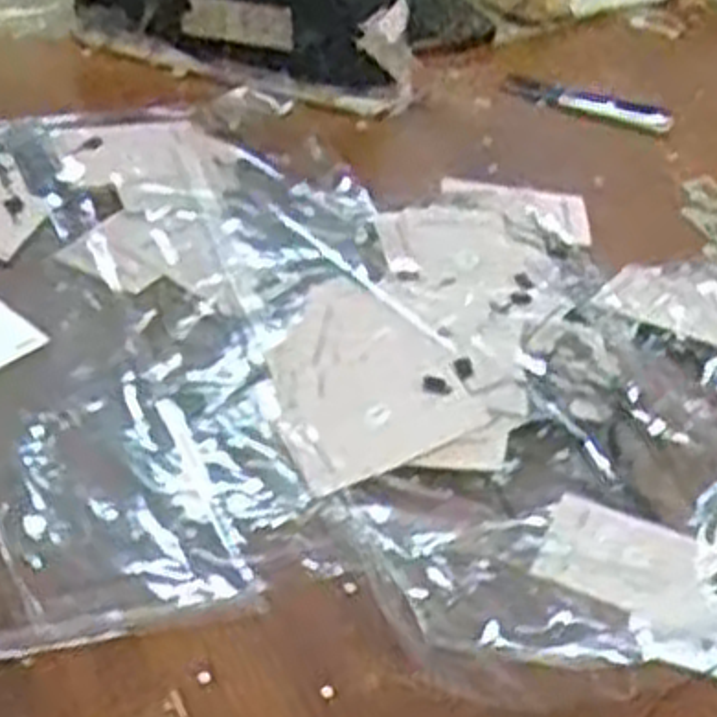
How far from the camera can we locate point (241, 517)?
1.785ft

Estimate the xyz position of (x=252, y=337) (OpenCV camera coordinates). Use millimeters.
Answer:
(-49, -10, 629)

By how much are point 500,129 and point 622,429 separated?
0.980 ft

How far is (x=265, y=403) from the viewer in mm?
589

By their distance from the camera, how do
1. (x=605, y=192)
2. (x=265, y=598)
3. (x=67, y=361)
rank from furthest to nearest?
1. (x=605, y=192)
2. (x=67, y=361)
3. (x=265, y=598)

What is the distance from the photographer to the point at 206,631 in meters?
0.494

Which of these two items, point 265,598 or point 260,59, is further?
point 260,59

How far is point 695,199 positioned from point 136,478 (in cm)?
39.4

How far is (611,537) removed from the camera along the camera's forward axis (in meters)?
0.543

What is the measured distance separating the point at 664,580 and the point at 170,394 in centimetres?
22.0

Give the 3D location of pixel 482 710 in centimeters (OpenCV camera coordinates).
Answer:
(4.4, 12.5, 48.4)

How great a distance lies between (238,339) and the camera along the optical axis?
63.0 cm

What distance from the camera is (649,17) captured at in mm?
958

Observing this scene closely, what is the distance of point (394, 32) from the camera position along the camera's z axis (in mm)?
793

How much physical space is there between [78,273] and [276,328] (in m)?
0.103

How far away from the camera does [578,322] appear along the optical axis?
0.645 metres

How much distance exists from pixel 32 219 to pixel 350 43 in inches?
8.82

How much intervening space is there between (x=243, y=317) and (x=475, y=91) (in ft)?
0.913

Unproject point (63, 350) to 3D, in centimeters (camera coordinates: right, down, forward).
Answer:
(-13.3, -0.4, 61.4)

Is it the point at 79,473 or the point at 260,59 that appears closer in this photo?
the point at 79,473

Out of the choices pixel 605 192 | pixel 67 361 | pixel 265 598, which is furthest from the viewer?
pixel 605 192

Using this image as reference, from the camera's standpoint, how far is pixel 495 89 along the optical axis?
0.858 m

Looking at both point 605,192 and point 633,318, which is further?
point 605,192
